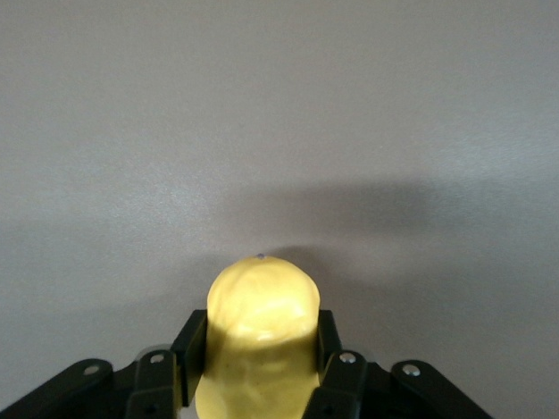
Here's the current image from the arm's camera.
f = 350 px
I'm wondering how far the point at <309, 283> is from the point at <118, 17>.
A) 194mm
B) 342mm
A) 194mm
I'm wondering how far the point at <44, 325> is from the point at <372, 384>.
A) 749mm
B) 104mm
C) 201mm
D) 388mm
C) 201mm
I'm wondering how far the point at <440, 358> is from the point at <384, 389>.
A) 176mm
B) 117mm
B) 117mm
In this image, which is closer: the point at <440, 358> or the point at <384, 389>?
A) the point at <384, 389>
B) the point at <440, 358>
A) the point at <384, 389>
